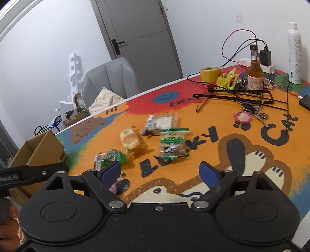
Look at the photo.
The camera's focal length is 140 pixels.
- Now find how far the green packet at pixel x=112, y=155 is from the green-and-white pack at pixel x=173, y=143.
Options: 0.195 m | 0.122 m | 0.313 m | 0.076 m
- 0.122 m
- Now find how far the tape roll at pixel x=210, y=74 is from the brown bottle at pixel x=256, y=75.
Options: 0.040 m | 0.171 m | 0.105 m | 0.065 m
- 0.171 m
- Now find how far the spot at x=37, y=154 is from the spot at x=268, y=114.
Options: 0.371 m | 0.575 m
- 0.575 m
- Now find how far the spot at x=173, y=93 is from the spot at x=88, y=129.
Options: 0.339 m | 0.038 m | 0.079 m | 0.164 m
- 0.339 m
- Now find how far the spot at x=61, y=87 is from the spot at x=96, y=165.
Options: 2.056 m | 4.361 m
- 2.056 m
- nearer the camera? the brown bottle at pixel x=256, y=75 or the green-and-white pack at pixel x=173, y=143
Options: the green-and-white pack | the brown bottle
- the green-and-white pack
